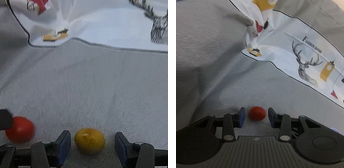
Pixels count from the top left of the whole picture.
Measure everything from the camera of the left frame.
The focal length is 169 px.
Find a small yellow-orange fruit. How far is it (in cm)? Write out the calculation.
Pixel: (90, 141)
Opposite edges: (74, 141), (105, 141)
Size in the image = 105 - 74 = 31 px
True size: about 2.9 cm
Depth = focal length * true size / size in the image = 169 * 2.9 / 31 = 15.8 cm
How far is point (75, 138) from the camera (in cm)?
15.6
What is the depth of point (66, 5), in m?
0.384
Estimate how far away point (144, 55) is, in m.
0.266
